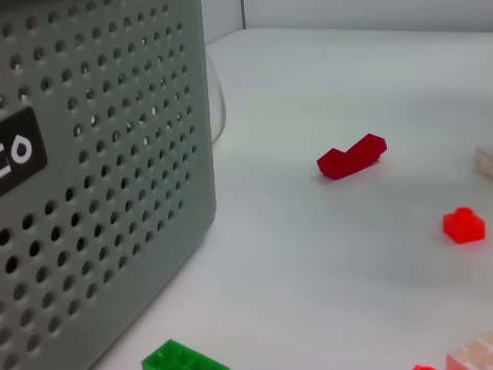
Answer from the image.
Give me the width of the red block at (463, 225), please. I need it in cm. A rough figure will do. Tell me briefly.
Answer:
Maybe 2 cm.
Guess how far the green block at (173, 360) is from the lens. I need it in cm. A rough figure will do. Tell me briefly.
Answer:
The camera is 25 cm from the green block at (173, 360).
What's the distance to the red block at (463, 225) from the camera position (cm)? A rough figure will do. Tell me briefly.
Answer:
Roughly 33 cm from the viewpoint.
